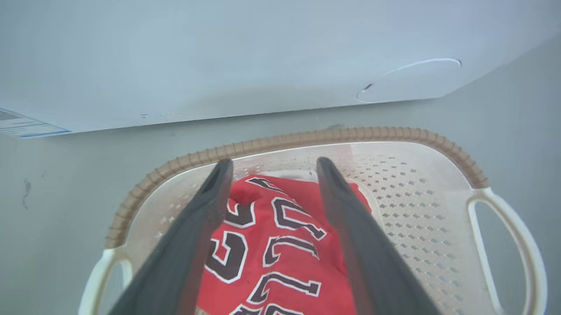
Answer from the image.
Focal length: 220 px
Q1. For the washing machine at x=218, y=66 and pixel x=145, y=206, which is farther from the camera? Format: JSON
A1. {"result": "washing machine at x=218, y=66"}

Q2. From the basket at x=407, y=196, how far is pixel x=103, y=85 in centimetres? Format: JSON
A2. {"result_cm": 35.4}

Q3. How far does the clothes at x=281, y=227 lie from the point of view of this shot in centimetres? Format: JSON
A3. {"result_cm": 19.5}

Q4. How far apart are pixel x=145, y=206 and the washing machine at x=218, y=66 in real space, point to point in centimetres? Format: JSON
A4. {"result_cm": 13.2}

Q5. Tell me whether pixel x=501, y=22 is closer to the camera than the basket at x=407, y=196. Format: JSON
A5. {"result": true}

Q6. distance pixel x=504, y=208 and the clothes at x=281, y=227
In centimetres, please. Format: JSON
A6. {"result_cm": 18.6}

